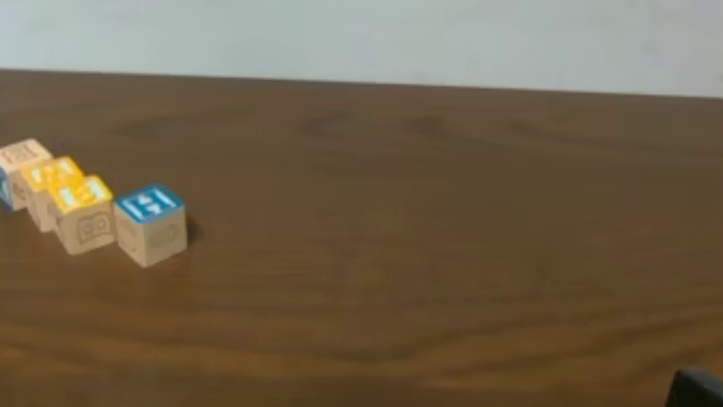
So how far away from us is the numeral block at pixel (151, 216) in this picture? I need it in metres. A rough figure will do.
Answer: 0.37 m
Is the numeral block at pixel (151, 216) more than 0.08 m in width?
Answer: nope
